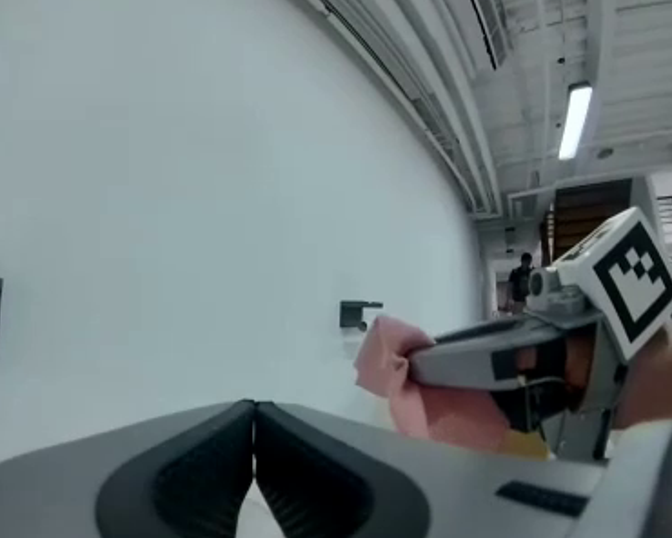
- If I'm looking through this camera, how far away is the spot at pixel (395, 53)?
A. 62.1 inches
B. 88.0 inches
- A.
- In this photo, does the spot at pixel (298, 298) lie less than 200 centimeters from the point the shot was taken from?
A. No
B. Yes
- B.
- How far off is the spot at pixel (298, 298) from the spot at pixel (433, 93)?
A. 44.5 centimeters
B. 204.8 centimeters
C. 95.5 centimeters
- B.
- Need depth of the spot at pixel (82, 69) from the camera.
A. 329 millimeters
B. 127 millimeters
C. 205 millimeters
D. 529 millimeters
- A.
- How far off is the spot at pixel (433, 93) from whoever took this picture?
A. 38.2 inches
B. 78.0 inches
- B.
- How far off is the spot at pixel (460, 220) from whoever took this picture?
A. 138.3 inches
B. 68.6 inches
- A.
